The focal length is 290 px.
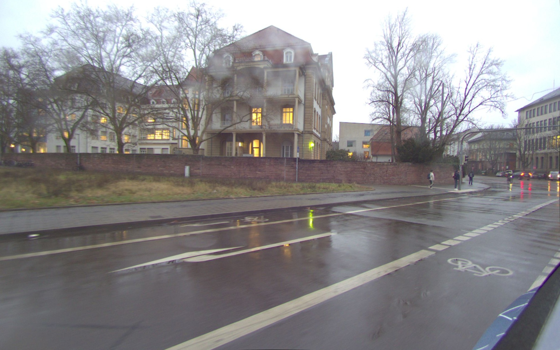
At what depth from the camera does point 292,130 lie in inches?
1516

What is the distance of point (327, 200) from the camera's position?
1364 centimetres

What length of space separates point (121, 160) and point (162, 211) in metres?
29.6

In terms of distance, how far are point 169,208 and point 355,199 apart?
8842 millimetres

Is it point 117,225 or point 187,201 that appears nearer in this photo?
point 117,225

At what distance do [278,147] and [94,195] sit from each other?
3215 cm

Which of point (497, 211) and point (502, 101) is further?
point (502, 101)

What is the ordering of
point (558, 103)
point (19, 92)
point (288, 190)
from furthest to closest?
point (558, 103)
point (19, 92)
point (288, 190)

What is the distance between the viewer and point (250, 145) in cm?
4431

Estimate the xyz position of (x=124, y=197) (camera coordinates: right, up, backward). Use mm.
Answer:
(-5643, -912, -10760)

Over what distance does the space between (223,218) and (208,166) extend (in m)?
22.5

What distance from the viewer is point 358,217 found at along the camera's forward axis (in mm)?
9785

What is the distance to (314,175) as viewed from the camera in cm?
2876

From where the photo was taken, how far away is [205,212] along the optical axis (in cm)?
936

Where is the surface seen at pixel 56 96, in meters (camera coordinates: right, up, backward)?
(-25.77, 8.45, -33.88)

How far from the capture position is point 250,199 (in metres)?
12.8

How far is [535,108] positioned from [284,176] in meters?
87.5

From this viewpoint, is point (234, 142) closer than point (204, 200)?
No

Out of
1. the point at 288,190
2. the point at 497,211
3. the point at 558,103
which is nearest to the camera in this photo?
the point at 497,211

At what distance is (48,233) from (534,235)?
11553 mm

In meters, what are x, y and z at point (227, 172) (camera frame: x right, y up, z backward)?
(-5.07, -0.12, -30.19)

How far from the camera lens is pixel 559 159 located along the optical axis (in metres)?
69.6

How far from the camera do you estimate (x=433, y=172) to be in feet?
86.6
